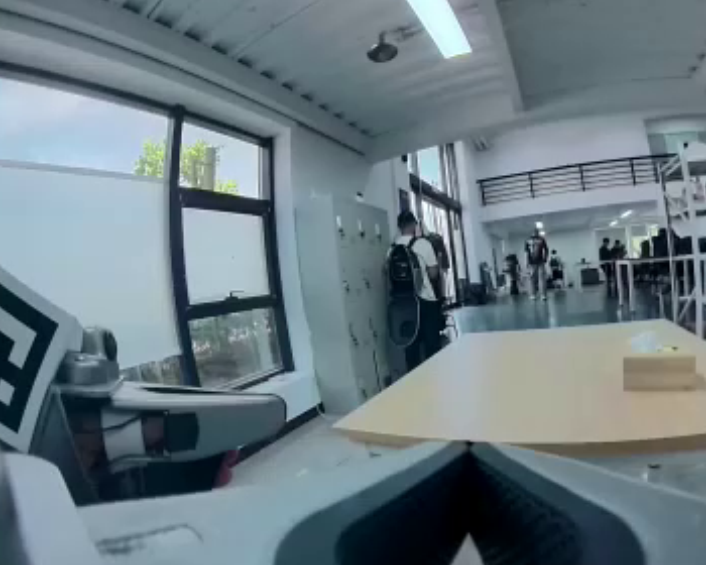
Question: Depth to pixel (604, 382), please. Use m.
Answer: 0.533 metres.

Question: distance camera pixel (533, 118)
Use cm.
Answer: 242.3 centimetres.

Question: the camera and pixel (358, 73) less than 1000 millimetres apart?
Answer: No.

